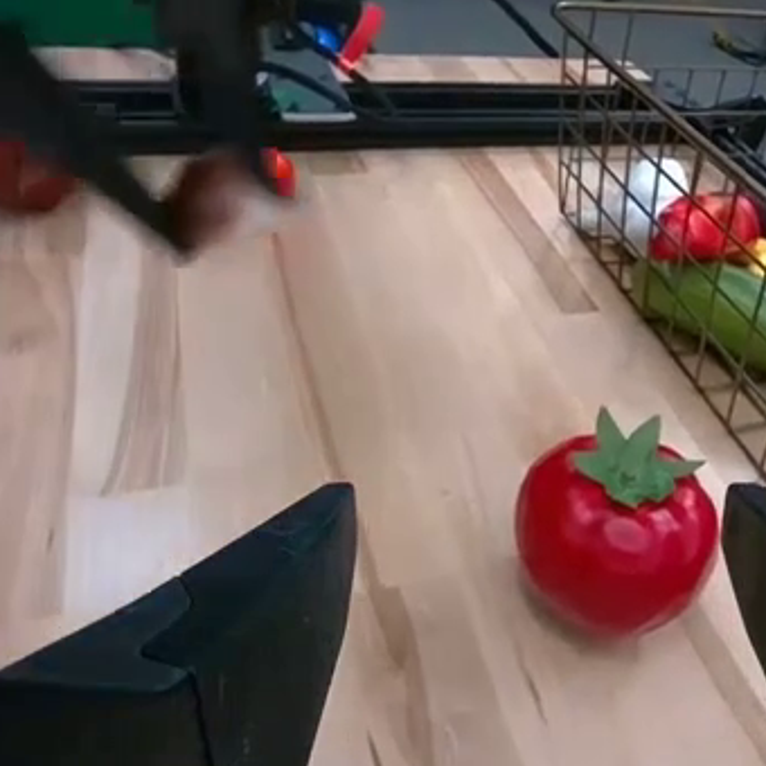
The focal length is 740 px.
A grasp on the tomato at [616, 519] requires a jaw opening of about 6 centimetres.
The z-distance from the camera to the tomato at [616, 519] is 23 centimetres.
